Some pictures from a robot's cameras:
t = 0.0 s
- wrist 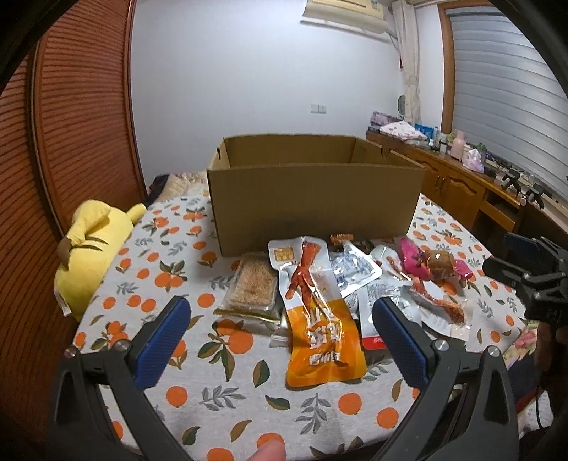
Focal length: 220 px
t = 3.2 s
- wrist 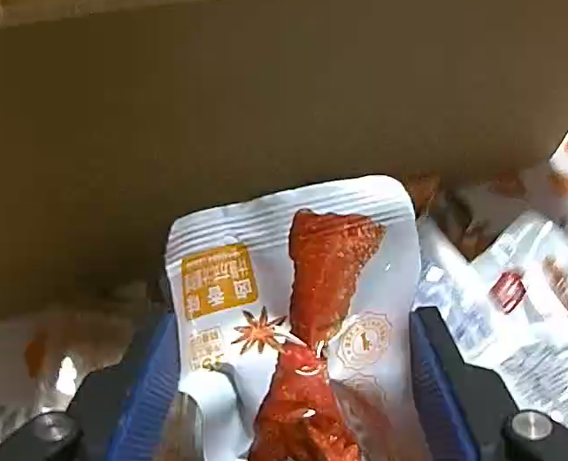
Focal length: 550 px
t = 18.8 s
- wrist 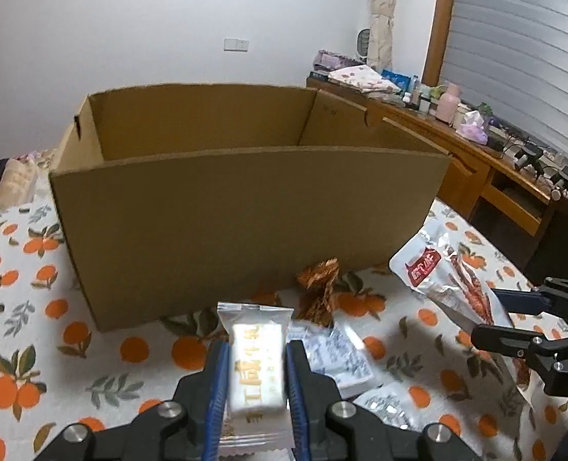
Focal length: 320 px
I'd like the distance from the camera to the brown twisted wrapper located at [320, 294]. 247 mm.
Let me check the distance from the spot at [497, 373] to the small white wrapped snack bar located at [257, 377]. 237 mm.
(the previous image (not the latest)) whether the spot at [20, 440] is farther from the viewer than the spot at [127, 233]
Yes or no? No.
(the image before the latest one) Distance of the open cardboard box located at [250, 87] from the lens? 167 mm.
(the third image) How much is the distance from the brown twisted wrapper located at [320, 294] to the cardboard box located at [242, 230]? 91 mm.
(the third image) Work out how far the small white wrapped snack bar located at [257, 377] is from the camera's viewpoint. 108 mm.
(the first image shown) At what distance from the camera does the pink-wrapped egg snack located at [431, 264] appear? 234 mm.
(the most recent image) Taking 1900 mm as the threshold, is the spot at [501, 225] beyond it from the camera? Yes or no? No.
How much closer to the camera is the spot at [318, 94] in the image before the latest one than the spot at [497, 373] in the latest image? 28 mm.
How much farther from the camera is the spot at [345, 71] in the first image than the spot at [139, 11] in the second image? 1594 mm.
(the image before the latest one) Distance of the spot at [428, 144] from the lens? 238 mm.
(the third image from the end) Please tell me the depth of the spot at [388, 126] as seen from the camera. 1732 mm.
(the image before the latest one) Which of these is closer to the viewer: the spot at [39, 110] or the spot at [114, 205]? The spot at [39, 110].
